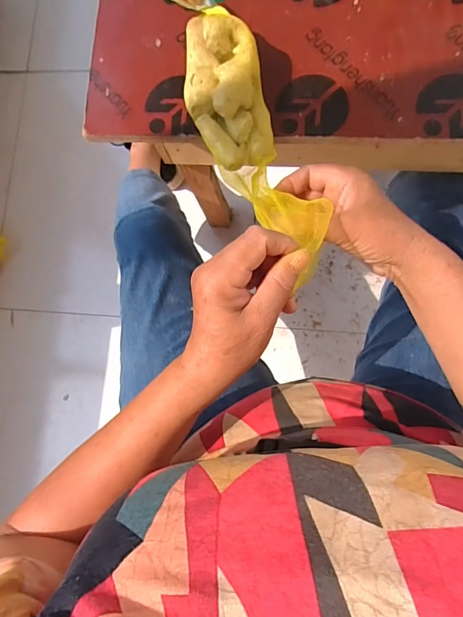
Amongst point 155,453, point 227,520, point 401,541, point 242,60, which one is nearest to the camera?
point 401,541

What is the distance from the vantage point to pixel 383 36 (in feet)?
1.364

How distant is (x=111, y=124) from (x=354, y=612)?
1.489 feet

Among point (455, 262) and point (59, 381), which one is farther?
point (59, 381)

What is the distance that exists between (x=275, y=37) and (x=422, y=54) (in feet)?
0.485

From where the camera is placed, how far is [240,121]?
0.385 m

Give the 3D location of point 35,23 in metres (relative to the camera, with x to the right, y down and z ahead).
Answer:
(-0.550, -0.797, 1.141)

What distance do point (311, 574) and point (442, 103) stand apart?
1.387 feet

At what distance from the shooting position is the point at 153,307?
1.584ft

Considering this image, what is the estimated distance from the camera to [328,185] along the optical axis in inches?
13.66

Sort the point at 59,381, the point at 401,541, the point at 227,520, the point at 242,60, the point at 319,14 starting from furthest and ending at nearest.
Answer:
the point at 59,381 → the point at 319,14 → the point at 242,60 → the point at 227,520 → the point at 401,541

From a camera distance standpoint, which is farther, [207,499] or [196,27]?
[196,27]

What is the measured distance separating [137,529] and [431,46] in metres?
0.493

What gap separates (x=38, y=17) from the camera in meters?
1.144

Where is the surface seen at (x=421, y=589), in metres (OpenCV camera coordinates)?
(0.077, 0.113, 0.157)

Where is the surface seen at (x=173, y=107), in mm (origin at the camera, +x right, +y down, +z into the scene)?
(-60, -209, 421)

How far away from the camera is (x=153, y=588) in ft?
0.570

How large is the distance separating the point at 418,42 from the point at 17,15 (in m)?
1.219

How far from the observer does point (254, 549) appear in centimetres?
18.3

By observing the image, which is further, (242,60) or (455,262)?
(242,60)

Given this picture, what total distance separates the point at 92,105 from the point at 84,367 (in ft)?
1.990

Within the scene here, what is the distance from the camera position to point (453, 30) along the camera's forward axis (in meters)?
0.407

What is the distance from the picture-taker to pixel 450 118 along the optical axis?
1.283 ft
